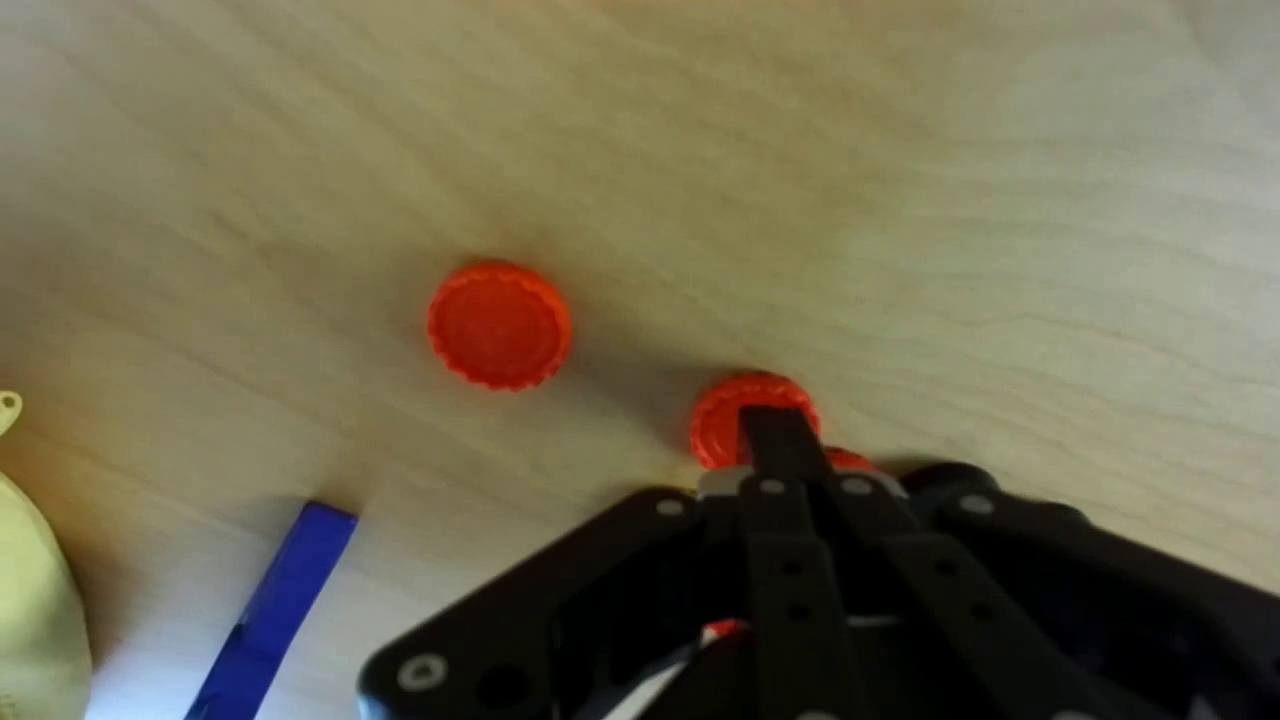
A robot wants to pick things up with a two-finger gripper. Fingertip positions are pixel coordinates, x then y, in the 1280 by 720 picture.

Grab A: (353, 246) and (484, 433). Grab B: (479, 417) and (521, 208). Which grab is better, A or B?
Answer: B

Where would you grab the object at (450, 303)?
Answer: [[386, 282], [613, 361]]

